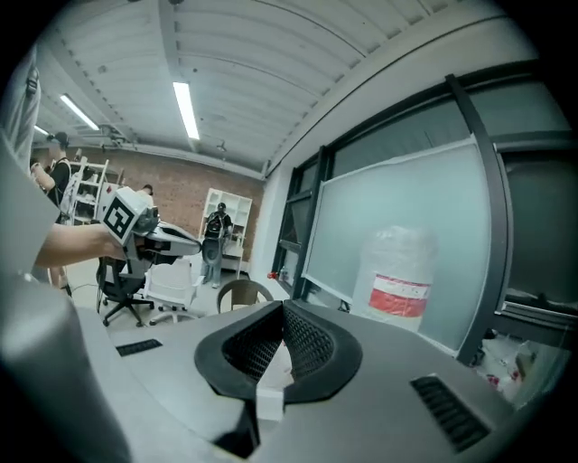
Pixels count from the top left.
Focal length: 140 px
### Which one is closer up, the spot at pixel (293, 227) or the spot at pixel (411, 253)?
The spot at pixel (411, 253).

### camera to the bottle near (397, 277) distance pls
Its depth is about 0.30 m.

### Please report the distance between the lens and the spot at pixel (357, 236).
About 1.11 m.

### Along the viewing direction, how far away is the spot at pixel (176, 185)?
The spot at pixel (176, 185) sits about 2.53 m away.

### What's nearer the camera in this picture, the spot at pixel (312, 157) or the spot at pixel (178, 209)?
The spot at pixel (312, 157) is in front.

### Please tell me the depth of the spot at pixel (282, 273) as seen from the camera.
Depth: 2.24 m.

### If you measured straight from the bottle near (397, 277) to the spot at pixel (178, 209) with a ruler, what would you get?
Around 3.66 m.

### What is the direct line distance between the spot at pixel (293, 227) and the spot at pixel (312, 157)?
The distance is about 1.20 m.

